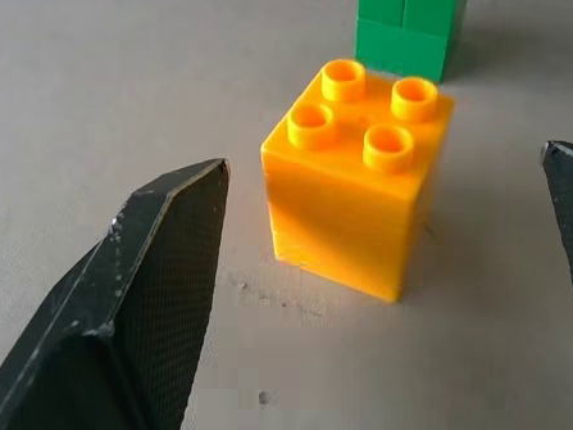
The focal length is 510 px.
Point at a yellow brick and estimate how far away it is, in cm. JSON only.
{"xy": [348, 197], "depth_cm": 9.8}
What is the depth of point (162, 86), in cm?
17.4
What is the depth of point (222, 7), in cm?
21.3
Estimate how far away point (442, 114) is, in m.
0.107
